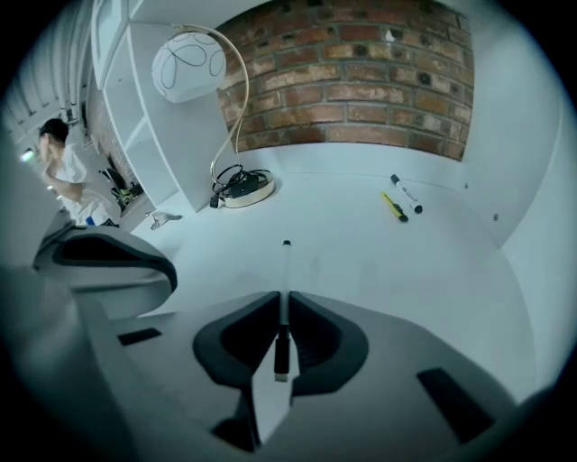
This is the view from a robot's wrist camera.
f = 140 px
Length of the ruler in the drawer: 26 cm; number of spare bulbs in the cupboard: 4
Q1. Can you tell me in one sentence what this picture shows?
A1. A gripper reaches over a desk with a lamp and some pens on it, while a person is visible in the background on the left.

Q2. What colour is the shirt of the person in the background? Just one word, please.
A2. White

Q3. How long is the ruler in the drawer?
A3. The ruler in the drawer is 26 cm long.

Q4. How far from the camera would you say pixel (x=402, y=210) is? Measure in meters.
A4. Approximately 0.192 metres

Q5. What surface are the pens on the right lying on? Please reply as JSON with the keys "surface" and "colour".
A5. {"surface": "tabletop", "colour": "white"}

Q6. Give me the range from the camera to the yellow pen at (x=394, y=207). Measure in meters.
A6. Approximately 0.206 metres

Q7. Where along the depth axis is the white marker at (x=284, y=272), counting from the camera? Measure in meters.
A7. Approximately 0.162 metres

